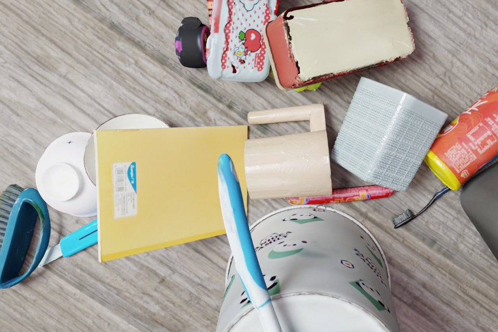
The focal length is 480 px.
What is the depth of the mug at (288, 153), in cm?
61.4
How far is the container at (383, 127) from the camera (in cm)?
58.7
